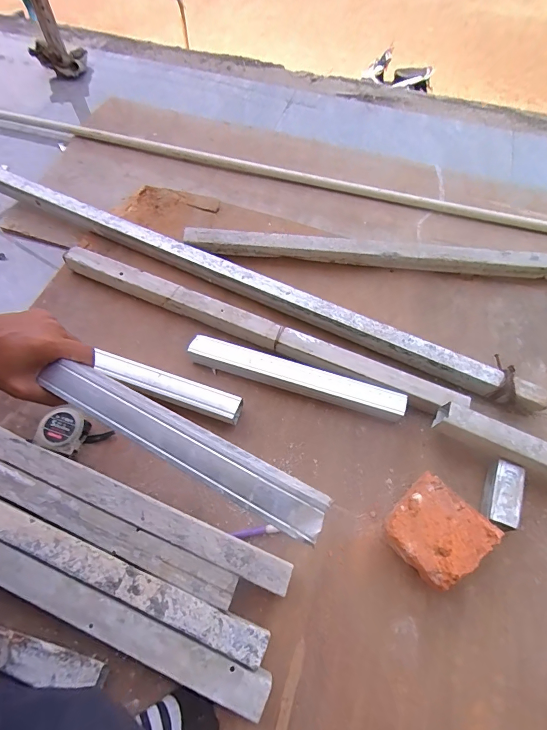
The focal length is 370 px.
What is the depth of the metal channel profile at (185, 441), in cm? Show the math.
Endpoints: (46, 369), (323, 524)
Physical size ~ 28.8 cm
Size in the image = sqrt((323 - 46)**2 + (524 - 369)**2) = 317 px
Depth = focal length * physical size / size in the image = 370 * 28.8 / 317 = 33.6 cm
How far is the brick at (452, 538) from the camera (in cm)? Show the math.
Endpoints: (398, 500), (478, 567)
Physical size ~ 13.5 cm
Size in the image = sqrt((478 - 398)**2 + (567 - 500)**2) = 104 px
Depth = focal length * physical size / size in the image = 370 * 13.5 / 104 = 48.0 cm
